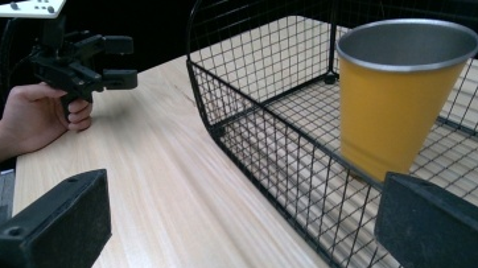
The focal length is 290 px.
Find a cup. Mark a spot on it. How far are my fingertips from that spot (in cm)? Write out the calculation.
Where the fingertips would meet: at (235, 180), depth ~ 11.2 cm
Cup: at (396, 99), depth ~ 18.7 cm
Ahead = object depth - fingertip depth = 18.7 - 11.2 = 7.5 cm
Right of the fingertips ~ 11.2 cm
Down from the fingertips ~ -4.8 cm
Distance = sqrt(ahead**2 + right**2 + down**2) = sqrt(7.5**2 + 11.2**2 + (-4.8)**2) = 14.3 cm
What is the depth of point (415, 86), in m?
0.178
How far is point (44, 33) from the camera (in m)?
0.329
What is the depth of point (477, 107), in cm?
30.3
